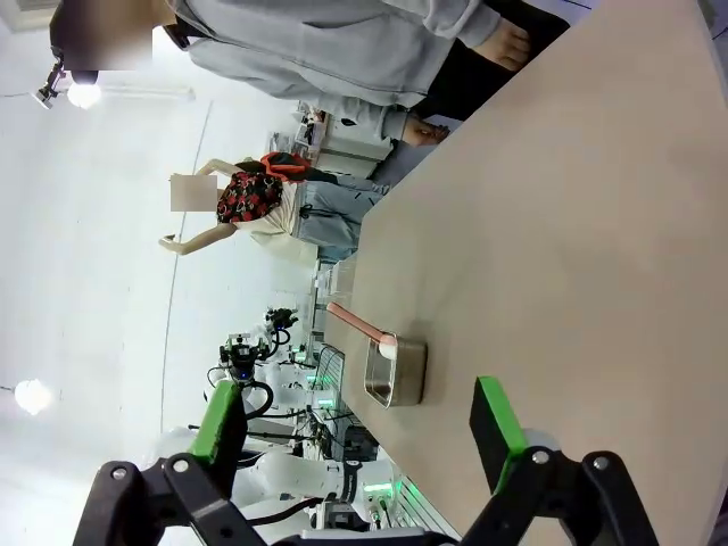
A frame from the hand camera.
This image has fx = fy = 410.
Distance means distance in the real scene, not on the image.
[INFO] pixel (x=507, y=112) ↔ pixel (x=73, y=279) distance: 455.1 centimeters
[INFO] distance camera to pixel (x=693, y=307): 21.6 centimeters
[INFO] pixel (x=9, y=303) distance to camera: 332.7 centimeters
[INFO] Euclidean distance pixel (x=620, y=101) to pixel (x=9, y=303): 515.8 centimeters
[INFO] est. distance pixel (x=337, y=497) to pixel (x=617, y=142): 107.5 centimeters
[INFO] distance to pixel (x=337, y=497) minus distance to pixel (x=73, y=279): -259.5 centimeters
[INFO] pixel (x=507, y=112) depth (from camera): 51.1 centimeters
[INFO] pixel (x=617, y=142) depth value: 30.7 centimeters
